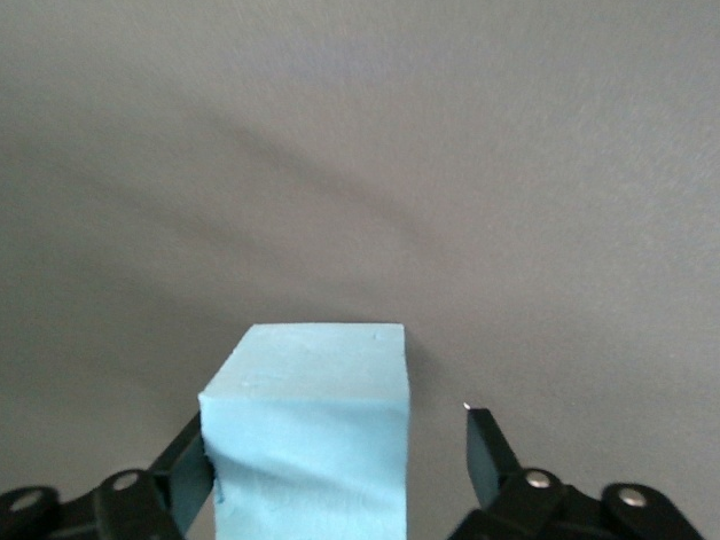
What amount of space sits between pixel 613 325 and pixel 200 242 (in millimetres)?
166

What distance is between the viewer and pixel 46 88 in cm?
15.8

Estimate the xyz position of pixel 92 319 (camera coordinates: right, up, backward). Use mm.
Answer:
(-108, -20, -179)

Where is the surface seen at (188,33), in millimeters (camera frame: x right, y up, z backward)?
(-59, 81, -152)

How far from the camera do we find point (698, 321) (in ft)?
0.57

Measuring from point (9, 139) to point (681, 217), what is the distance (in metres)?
0.25

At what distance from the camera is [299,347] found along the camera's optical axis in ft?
0.52

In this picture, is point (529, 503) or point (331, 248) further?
point (331, 248)

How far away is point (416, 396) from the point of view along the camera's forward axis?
184 mm

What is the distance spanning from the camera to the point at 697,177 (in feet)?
0.53

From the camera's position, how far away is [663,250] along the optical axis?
0.549ft

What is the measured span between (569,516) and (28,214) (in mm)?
202

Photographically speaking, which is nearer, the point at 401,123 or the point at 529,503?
the point at 529,503

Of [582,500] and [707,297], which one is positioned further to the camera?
[707,297]

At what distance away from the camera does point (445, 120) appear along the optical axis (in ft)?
0.52

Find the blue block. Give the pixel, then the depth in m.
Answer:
[311,429], 0.129 m

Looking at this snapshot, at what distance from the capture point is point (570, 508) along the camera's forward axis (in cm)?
10.1

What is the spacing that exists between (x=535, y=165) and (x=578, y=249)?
0.04 meters
